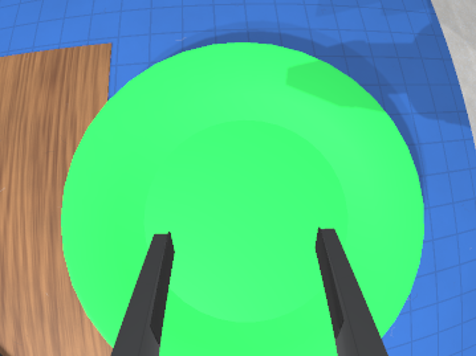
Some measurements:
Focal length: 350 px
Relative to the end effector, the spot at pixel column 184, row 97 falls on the left.
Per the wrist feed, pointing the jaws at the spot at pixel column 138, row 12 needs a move up.
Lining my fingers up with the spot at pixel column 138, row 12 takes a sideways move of 8.6 centimetres to the left.
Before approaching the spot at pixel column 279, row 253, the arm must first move 2.6 centimetres to the right and 10.0 centimetres down.
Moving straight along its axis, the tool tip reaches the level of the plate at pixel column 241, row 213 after 10.1 centimetres.
